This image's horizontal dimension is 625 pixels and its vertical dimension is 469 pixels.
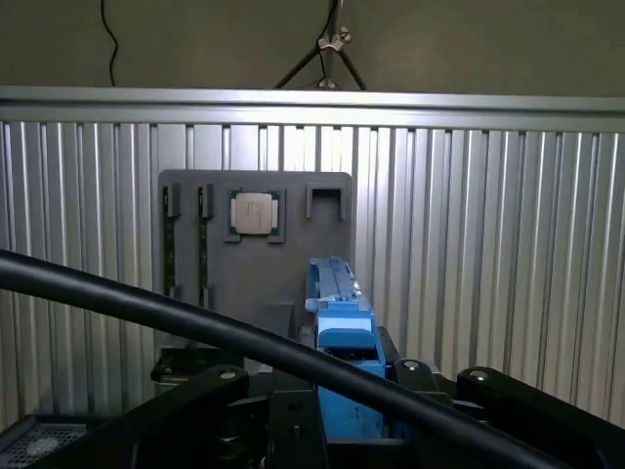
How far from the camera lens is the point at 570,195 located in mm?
423

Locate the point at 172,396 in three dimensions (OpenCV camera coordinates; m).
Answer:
(-0.033, 0.038, 0.091)

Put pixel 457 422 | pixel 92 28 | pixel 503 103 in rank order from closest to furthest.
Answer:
pixel 457 422 < pixel 503 103 < pixel 92 28

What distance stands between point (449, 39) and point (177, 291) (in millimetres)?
1245

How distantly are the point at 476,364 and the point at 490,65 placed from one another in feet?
3.79

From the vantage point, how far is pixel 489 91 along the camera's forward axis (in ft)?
4.13

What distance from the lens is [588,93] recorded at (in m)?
1.26

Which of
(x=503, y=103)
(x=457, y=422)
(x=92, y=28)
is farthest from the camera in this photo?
(x=92, y=28)

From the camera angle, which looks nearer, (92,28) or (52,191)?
(52,191)

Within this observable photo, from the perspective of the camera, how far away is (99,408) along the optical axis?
43.7cm

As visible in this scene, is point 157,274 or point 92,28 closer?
point 157,274

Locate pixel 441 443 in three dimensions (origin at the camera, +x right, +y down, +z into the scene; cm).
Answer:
(2.6, 4.1, 7.7)

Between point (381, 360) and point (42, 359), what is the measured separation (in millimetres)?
466

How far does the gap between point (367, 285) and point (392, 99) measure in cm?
20.4

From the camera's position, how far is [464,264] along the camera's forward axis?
42.6 centimetres

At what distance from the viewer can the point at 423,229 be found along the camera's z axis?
1.390ft

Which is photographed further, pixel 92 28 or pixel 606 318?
pixel 92 28

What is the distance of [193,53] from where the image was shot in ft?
3.99

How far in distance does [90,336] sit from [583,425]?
1.561 feet

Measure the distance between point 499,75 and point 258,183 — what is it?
1.18 m

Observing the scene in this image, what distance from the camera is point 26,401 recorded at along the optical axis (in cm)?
43.6

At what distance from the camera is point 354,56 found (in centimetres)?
124.0

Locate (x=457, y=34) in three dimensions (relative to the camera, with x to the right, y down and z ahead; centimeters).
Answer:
(47.5, -66.7, 124.4)
